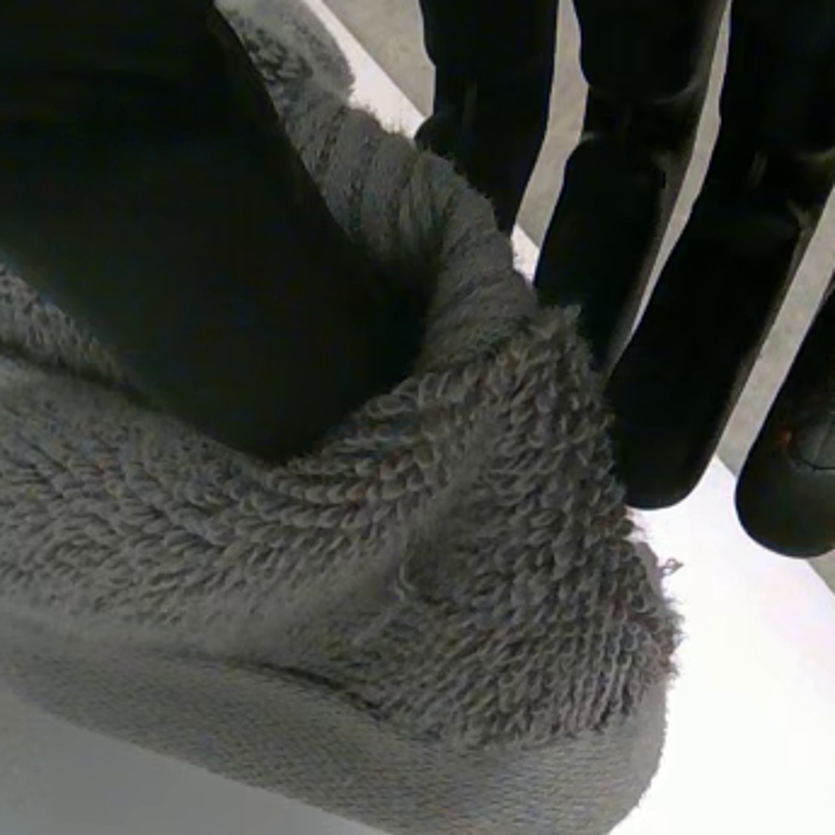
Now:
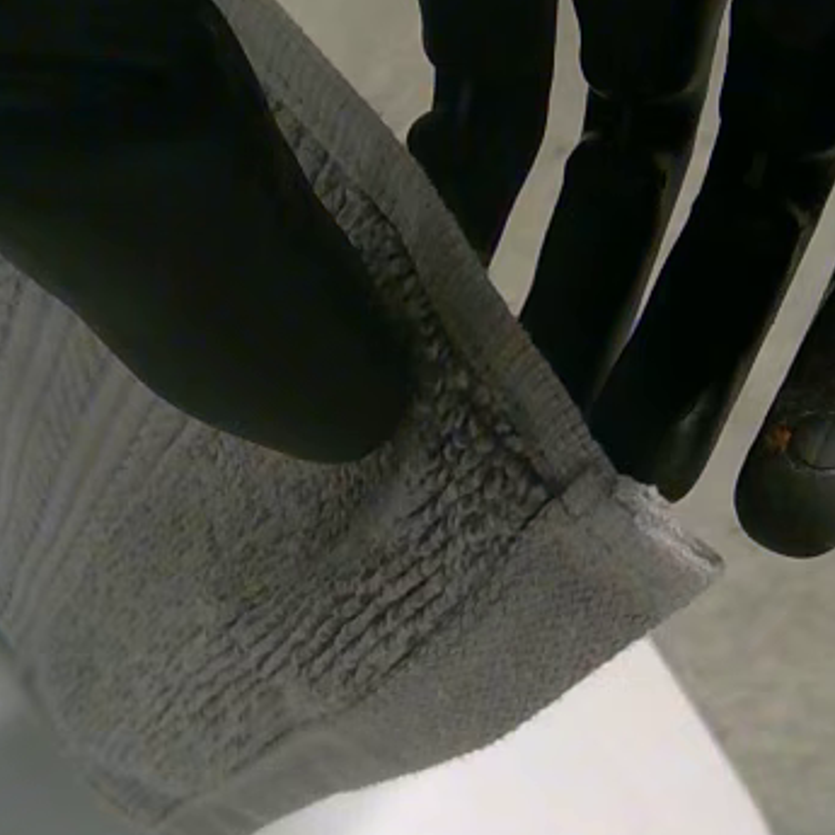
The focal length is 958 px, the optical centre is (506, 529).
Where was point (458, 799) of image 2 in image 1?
out of view
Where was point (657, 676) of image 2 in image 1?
out of view
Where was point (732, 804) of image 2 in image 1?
out of view
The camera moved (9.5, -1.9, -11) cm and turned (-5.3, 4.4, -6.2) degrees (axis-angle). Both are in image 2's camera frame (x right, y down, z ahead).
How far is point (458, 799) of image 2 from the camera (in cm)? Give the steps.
In image 1: out of view, so can't triangulate
Depth ≈ 46.4 cm
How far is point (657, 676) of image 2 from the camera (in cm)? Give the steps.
In image 1: out of view, so can't triangulate
Depth ≈ 74.1 cm
